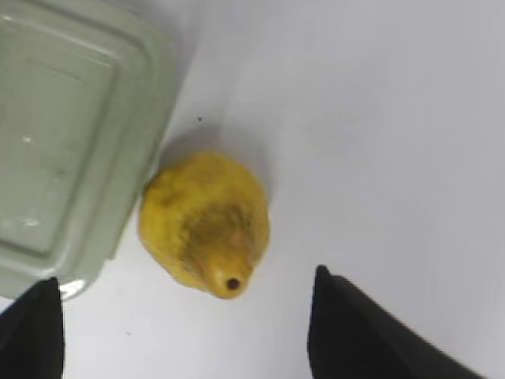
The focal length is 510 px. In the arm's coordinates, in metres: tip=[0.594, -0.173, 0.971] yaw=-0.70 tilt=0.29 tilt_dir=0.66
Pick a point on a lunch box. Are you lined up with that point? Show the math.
Lunch box: at (32, 131)
Spot straight below the gripper: (168, 222)
Gap right in the picture ≈ -0.061 m
Gap up in the picture ≈ 0.043 m
Picture right, in the arm's axes = (cos(yaw), sin(yaw)) = (cos(-0.70), sin(-0.70)) = (0.765, -0.644)
Picture up, in the arm's axes = (-sin(yaw), cos(yaw)) = (0.644, 0.765)
Move = gap right × picture right + gap up × picture up = -0.061 × (0.765, -0.644) + 0.043 × (0.644, 0.765) = (-0.019, 0.072) m
Goal = tip + move = (0.594, -0.173) + (-0.019, 0.072) = (0.575, -0.101) m
Distance to move = √((-0.019)² + 0.072²) = 0.074 m
Lined up (within 0.02 m)? 0.074 ≥ 0.02, so no
